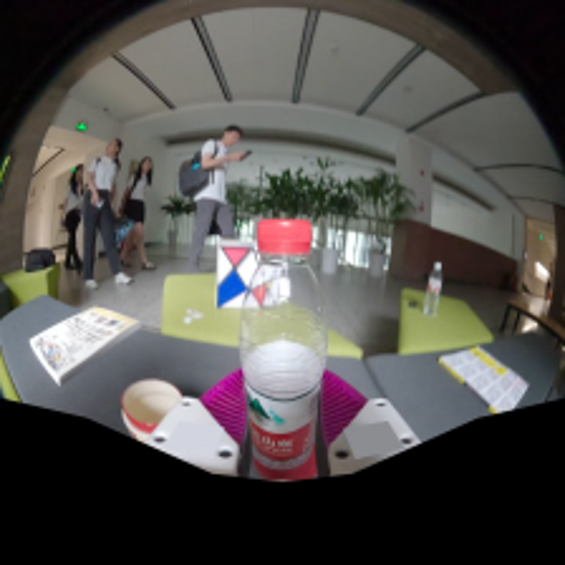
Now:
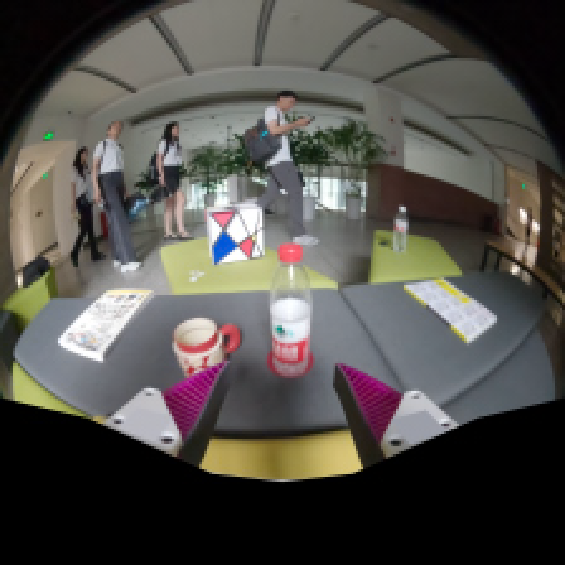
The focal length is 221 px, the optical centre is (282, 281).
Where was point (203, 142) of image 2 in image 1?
[234, 178]
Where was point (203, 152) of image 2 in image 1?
[233, 189]
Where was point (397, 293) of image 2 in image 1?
[431, 367]
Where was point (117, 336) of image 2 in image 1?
[81, 363]
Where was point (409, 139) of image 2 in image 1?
[437, 195]
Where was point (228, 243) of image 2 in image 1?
[236, 284]
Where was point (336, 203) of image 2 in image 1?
[359, 258]
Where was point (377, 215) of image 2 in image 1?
[399, 274]
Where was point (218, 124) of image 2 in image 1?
[252, 162]
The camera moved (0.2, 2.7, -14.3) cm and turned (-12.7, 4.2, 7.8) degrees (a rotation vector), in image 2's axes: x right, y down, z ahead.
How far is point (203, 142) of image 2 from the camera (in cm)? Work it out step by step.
Match in image 1: (234, 178)
Lens distortion: too large to triangulate
Depth by eye ≈ 509.4 cm
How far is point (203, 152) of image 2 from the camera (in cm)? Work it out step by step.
Match in image 1: (233, 189)
Lens distortion: too large to triangulate
Depth by eye ≈ 507.5 cm
